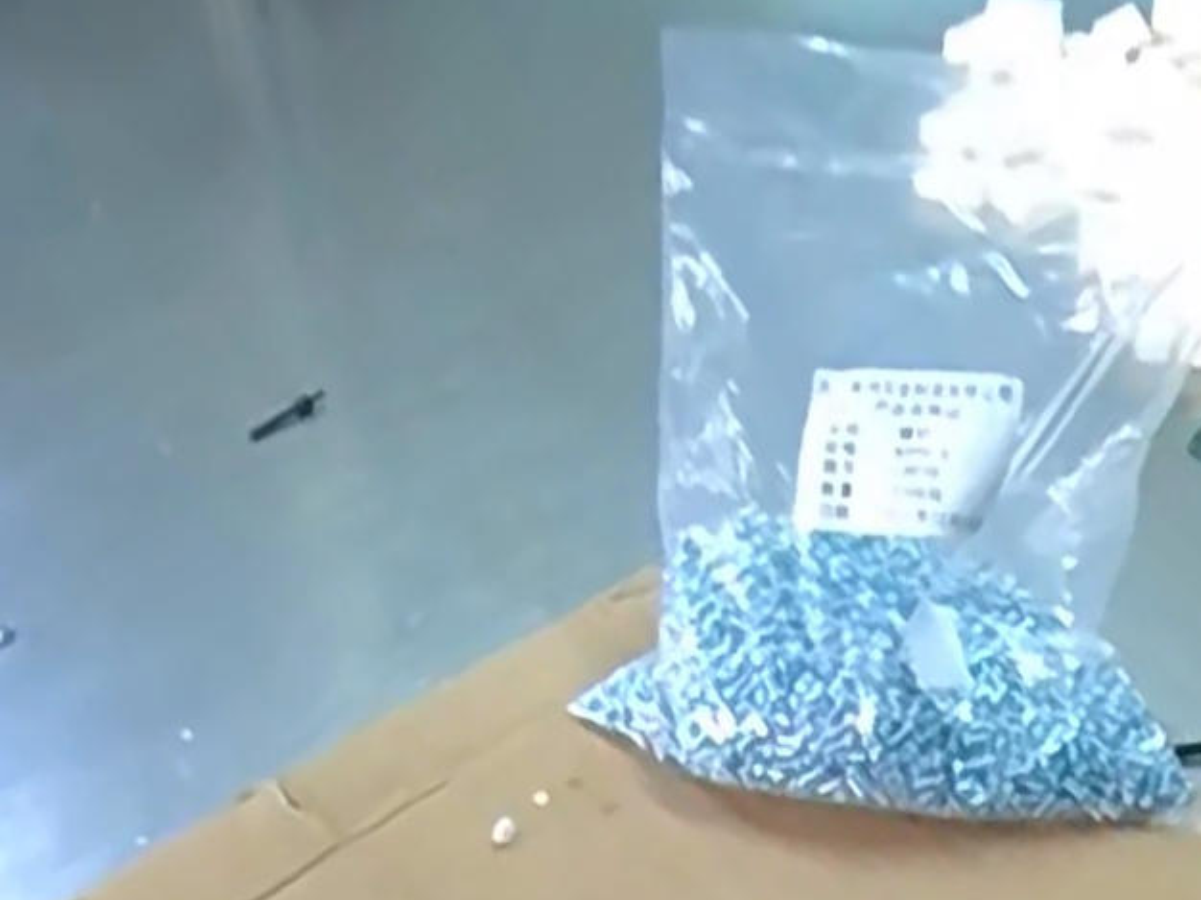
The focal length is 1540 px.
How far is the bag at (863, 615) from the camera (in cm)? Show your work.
Edge pixels: (877, 49), (882, 811)
Actual size: about 18.7 cm
Size in pixels = sqrt((882 - 877)^2 + (811 - 49)^2) = 762 px
Depth = focal length * actual size / size in pixels = 1540 * 18.7 / 762 = 37.8 cm
